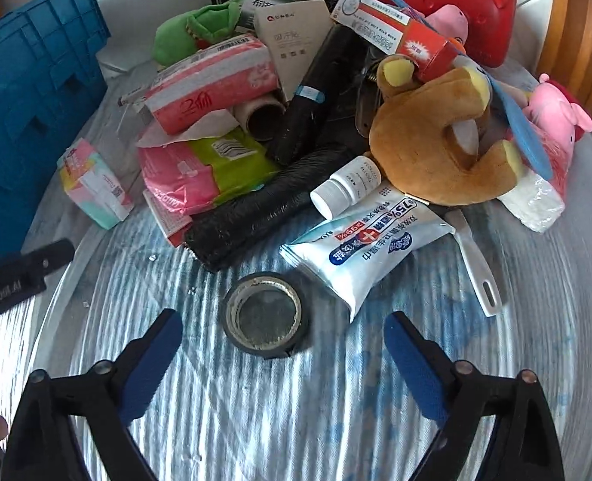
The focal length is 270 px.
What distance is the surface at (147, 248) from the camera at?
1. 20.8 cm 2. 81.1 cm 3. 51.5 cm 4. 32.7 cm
1
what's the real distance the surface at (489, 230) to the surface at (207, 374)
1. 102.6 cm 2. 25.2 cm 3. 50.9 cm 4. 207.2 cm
2
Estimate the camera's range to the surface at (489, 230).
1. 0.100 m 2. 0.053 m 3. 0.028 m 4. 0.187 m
4
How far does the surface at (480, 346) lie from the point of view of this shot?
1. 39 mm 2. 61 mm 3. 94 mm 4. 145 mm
4
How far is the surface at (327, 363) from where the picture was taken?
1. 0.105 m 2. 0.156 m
2
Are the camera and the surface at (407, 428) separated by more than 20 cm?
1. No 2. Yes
1
